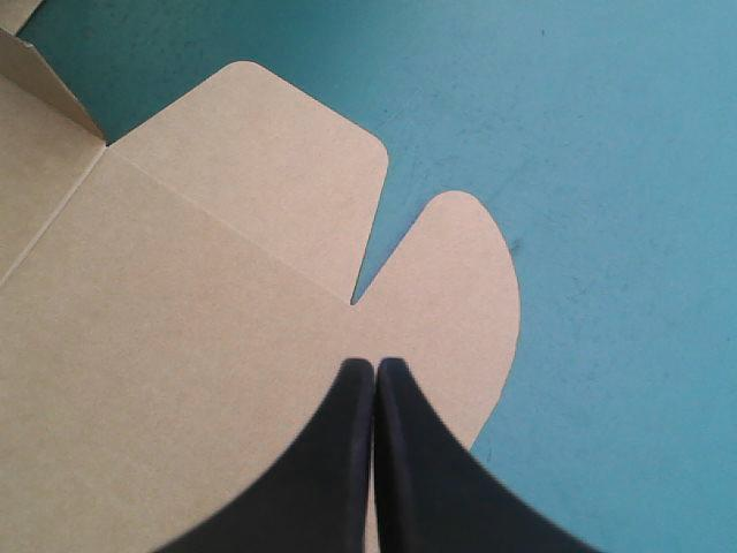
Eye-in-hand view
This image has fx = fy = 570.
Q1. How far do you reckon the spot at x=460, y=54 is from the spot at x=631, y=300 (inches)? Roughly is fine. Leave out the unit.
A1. 7

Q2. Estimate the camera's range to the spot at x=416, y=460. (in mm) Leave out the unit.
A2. 80

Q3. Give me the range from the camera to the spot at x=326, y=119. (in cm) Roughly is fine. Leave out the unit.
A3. 36

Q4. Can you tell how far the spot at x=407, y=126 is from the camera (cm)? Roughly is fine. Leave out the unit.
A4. 36

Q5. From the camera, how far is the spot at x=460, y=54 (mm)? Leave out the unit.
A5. 373

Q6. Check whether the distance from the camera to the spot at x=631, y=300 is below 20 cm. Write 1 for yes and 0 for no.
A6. 0

